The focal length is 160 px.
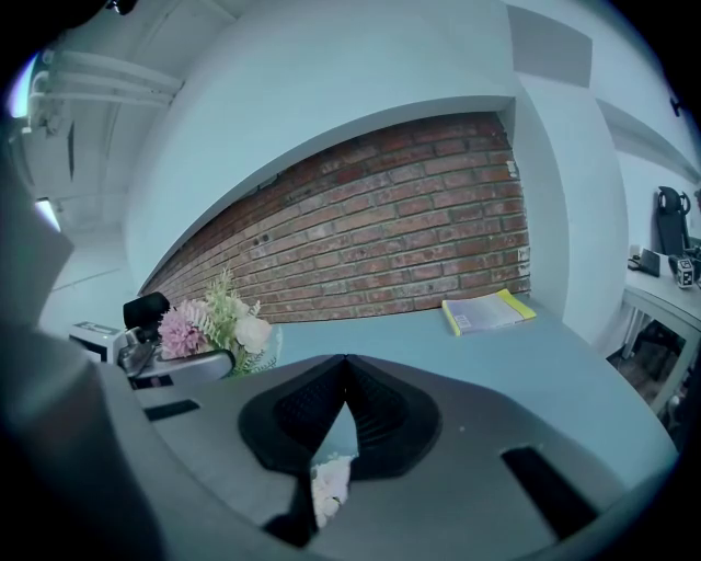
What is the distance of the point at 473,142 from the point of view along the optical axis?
387 mm

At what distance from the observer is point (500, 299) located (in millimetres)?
447

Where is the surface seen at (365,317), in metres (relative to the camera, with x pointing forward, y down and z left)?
(0.670, 0.171, -0.067)

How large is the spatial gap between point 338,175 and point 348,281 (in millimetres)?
401

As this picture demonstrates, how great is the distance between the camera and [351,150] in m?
0.51

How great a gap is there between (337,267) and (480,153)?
666mm

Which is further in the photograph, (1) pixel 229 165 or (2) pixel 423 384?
(1) pixel 229 165

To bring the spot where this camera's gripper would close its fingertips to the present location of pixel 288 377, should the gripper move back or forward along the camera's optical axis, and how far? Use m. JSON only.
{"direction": "back", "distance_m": 0.038}

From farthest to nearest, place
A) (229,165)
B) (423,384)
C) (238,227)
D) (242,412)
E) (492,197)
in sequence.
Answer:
1. (238,227)
2. (229,165)
3. (492,197)
4. (423,384)
5. (242,412)

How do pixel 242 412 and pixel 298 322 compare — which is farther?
pixel 298 322

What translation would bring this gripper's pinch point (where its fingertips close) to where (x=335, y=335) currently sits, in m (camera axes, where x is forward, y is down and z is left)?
(0.483, 0.168, 0.042)

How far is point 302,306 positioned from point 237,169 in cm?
65.2

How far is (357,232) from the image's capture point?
1.941ft

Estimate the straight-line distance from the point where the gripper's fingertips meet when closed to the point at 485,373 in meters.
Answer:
0.36

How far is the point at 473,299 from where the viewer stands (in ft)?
1.67

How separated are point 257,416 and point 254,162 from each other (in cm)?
71.4

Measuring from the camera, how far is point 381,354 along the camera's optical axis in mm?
428

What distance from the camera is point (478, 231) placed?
0.47 m

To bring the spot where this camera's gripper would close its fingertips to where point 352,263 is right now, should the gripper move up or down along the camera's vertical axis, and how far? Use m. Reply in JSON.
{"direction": "up", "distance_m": 0.101}

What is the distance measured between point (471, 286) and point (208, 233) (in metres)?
1.39

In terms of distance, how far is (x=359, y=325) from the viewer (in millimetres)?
618

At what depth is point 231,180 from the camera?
535 mm

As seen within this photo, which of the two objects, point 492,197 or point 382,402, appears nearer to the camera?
point 382,402

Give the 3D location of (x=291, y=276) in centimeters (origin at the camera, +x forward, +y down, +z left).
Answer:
(72.4, 0.3, 25.8)

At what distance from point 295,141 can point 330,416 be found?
2.100ft

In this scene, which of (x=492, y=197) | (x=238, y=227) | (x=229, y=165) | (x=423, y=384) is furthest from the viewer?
(x=238, y=227)

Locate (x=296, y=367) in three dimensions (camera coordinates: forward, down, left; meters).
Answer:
(0.083, 0.051, 0.029)
